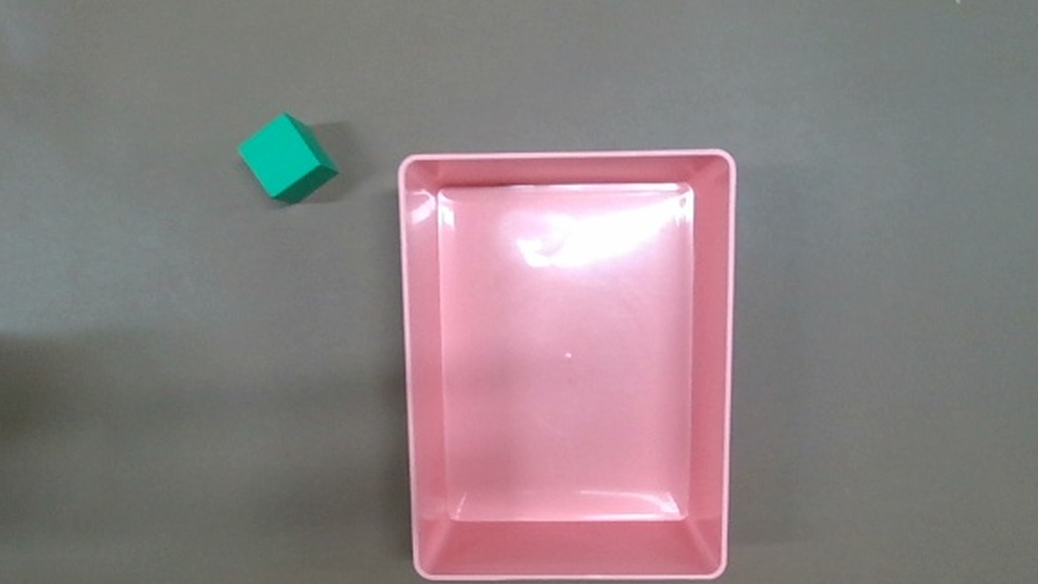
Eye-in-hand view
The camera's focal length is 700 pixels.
Q1. Is the breadth of the small green foam cube near <286, 155> smaller than 0.08 metres?
A1. Yes

Q2. Depth estimate for the small green foam cube near <286, 155>, please.
A2. About 0.549 metres

Q3. Can you measure the pink tray near <568, 275> to the small green foam cube near <286, 155>?
A3. About 0.248 metres

